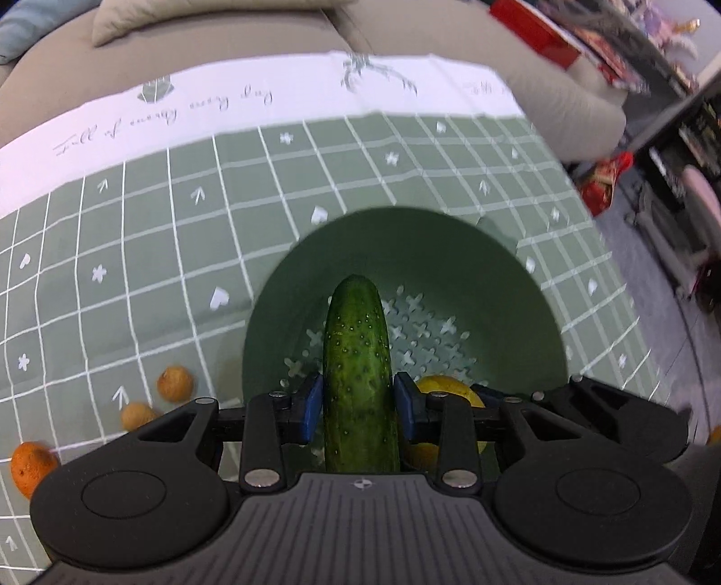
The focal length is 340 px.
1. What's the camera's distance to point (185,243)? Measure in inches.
9.2 in
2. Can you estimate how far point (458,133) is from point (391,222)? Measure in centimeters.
25.6 cm
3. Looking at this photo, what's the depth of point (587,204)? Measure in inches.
38.3 in
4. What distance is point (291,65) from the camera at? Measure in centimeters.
34.7 cm
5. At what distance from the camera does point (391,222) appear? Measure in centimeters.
18.9 cm
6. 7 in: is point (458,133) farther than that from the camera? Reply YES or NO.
YES
